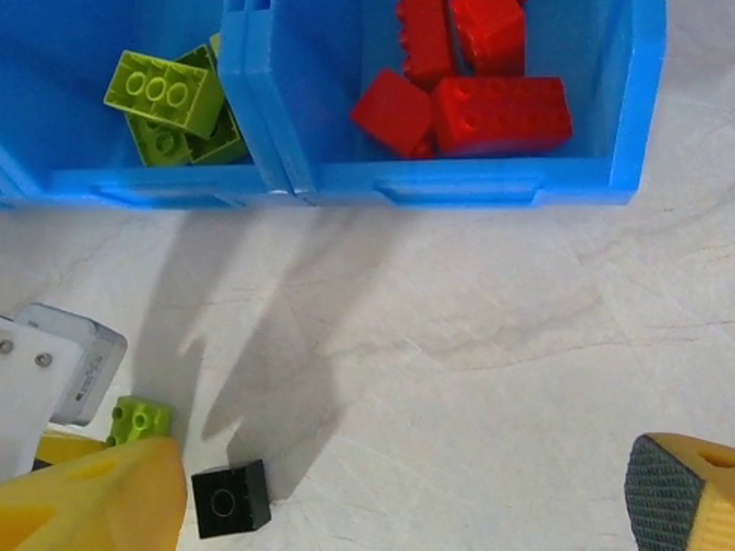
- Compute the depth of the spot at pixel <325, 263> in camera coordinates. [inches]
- 12.9 inches
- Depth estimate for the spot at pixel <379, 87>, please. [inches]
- 11.5 inches
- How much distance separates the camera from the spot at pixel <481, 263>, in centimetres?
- 30.5 centimetres
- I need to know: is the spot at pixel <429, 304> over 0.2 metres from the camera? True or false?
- true
